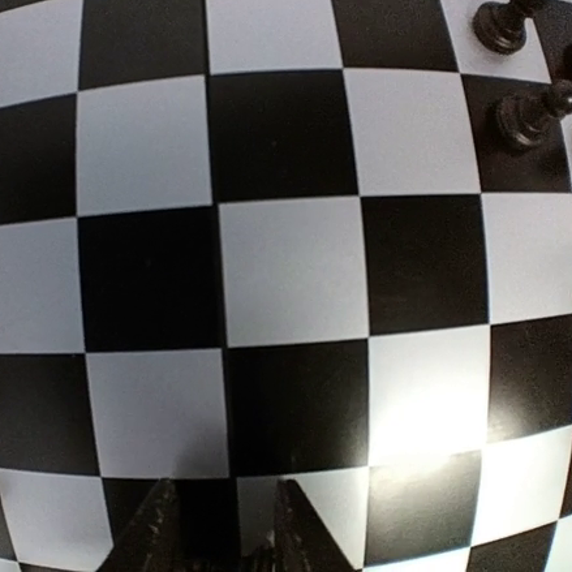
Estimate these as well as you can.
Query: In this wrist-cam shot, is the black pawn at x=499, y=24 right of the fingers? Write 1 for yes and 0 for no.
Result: 1
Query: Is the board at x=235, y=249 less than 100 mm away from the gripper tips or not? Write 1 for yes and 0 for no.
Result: 1
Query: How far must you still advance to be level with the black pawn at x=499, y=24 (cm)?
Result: Around 4.1 cm forward.
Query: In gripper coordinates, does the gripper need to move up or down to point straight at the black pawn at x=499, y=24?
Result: It's up in the gripper's frame.
